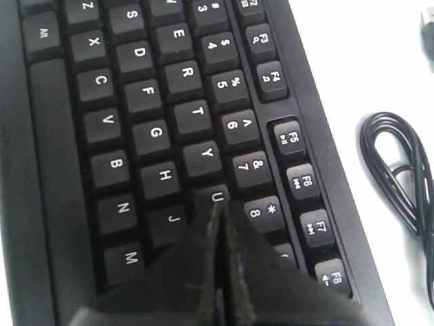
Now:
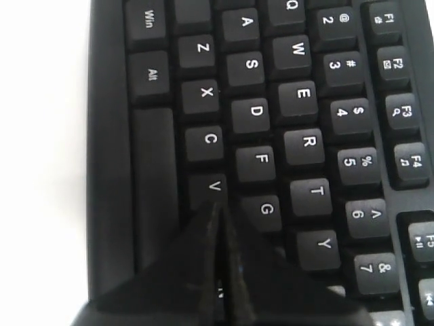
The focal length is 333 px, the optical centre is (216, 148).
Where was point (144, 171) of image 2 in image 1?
[42, 116]
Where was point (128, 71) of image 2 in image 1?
[22, 34]
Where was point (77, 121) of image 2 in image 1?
out of view
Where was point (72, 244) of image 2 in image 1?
out of view
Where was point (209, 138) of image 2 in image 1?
[99, 80]
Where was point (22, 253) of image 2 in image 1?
out of view
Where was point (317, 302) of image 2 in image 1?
on the gripper
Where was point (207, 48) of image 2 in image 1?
[91, 5]
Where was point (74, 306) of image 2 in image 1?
out of view
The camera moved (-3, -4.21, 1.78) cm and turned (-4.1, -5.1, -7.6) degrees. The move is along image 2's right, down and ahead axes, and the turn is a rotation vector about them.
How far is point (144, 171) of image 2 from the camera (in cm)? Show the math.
In image 1: (42, 116)
Lens distortion: small
Corrected for the turn = (42, 116) rotated by (4.1, 5.1, 7.6) degrees = (83, 73)
Disparity in y = 73 − 171 = -98 px
Pixels from centre = 73 − 148 = -75 px
Depth = (focal length × move down − pixels from centre × move ahead) ÷ disparity = (333 × (-4.21) − (-75) × 1.78) ÷ (-98) = (-1401.93 − (-133.5)) ÷ (-98) = -1268.43 ÷ (-98) = 12.9 cm
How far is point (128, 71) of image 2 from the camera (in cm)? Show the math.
In image 1: (22, 34)
Lens distortion: small
Corrected for the turn = (22, 34) rotated by (4.1, 5.1, 7.6) degrees = (73, -10)
Disparity in y = -10 − 71 = -81 px
Pixels from centre = -10 − 148 = -158 px
Depth = (focal length × move down − pixels from centre × move ahead) ÷ disparity = (333 × (-4.21) − (-158) × 1.78) ÷ (-81) = (-1401.93 − (-281.24)) ÷ (-81) = -1120.69 ÷ (-81) = 13.8 cm
